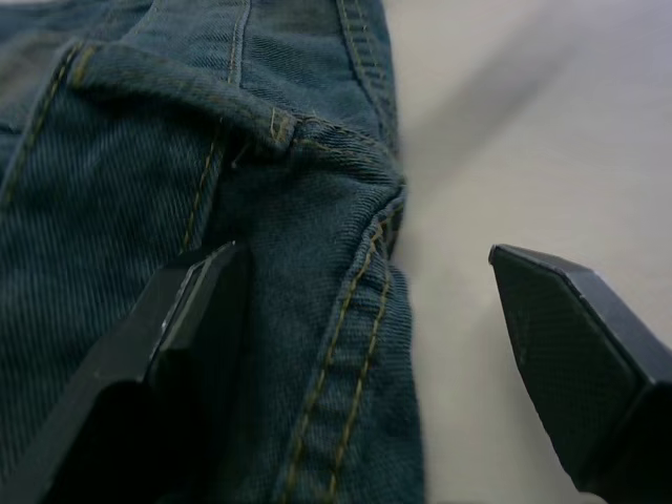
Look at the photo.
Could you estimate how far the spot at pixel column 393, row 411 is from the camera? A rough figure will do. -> 8 cm
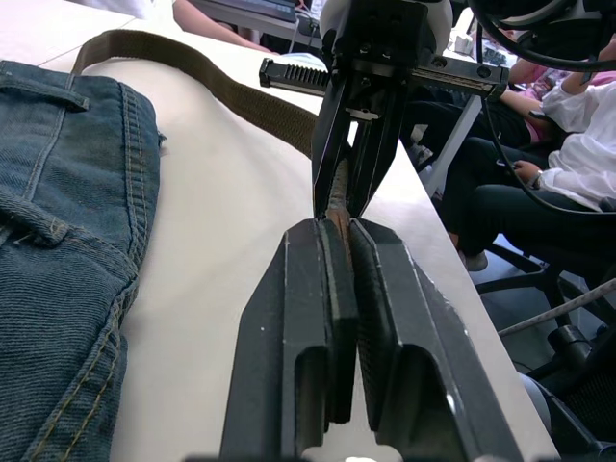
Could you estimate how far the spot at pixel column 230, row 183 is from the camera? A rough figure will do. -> 27 cm
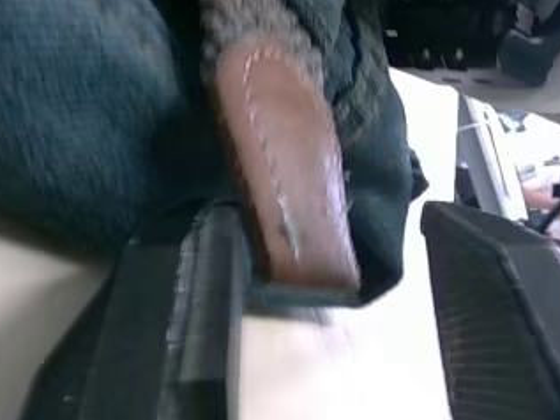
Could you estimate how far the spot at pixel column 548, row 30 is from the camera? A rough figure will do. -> 18 cm
